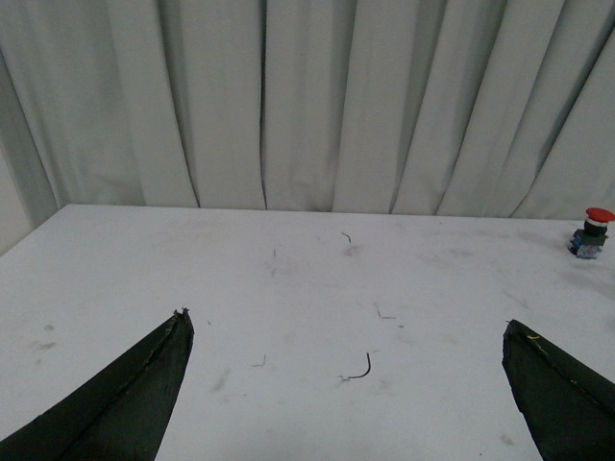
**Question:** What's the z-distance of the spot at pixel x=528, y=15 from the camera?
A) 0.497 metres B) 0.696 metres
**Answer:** A

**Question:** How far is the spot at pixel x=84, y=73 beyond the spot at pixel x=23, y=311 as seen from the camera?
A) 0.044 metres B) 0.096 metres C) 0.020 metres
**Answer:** B

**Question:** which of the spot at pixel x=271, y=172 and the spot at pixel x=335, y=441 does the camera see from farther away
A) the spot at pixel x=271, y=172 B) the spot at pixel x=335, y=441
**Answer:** A

